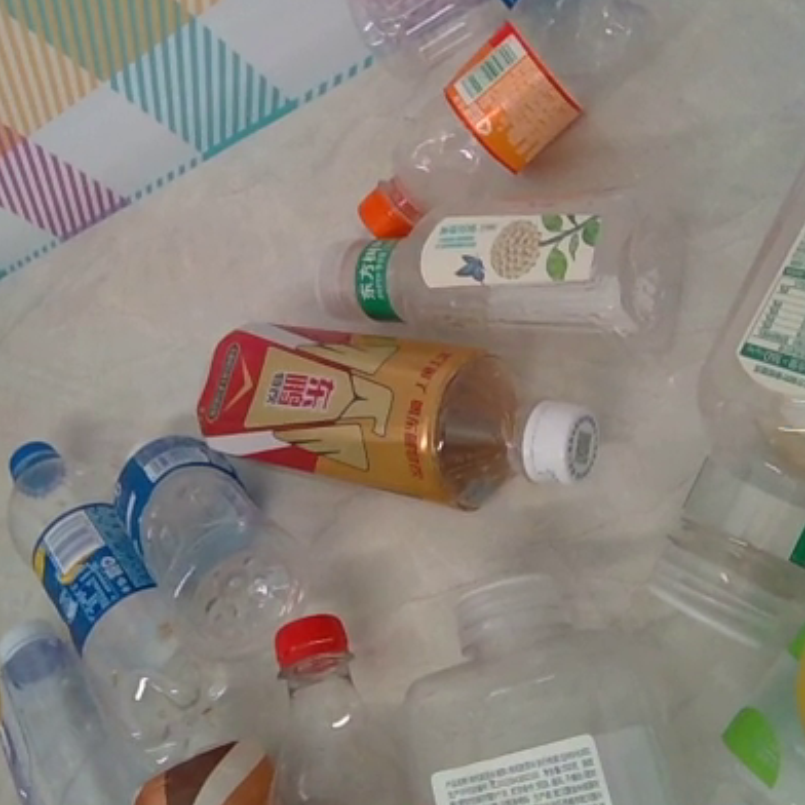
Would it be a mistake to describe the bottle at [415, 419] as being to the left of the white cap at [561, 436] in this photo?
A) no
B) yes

A

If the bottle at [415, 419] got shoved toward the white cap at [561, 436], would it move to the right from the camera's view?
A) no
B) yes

B

